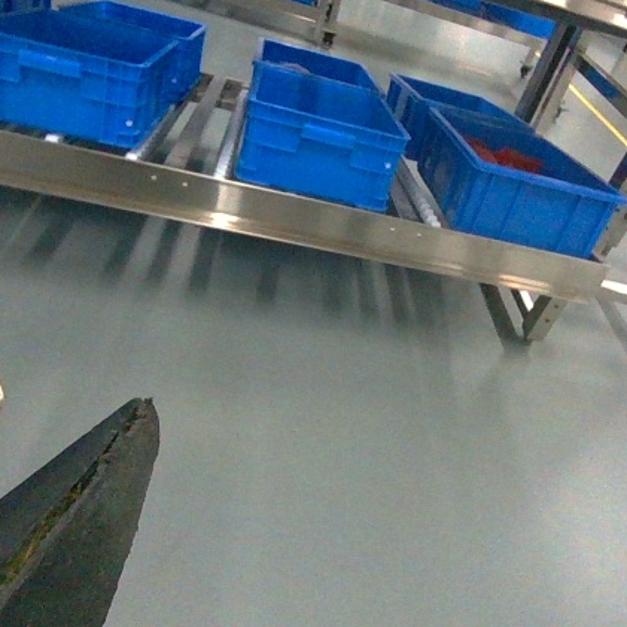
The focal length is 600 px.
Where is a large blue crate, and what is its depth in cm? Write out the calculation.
Pixel: (323, 139)
Edge pixels: (248, 120), (400, 158)
Apparent span = √((400 − 248)² + (158 − 120)²) = 157 px
Real span ≈ 30.4 cm
Depth = focal length × real span ÷ apparent span = 600 × 30.4 ÷ 157 = 116.2 cm
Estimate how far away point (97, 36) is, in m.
1.412
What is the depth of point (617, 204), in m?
1.272
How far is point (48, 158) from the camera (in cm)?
108.1
